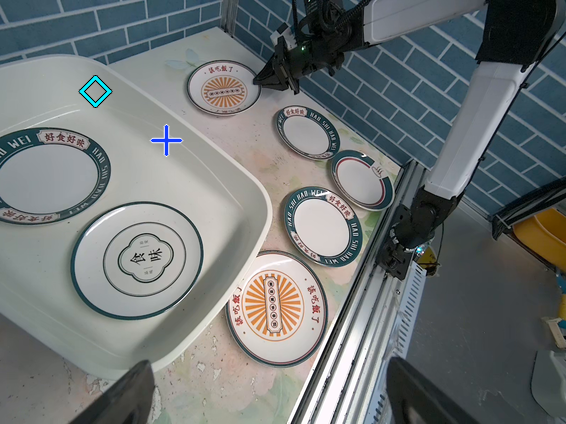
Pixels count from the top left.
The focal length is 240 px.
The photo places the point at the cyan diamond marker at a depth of 45 centimetres.
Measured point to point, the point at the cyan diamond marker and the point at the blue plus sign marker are 15 centimetres apart.
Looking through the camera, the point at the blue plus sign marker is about 46 centimetres away.
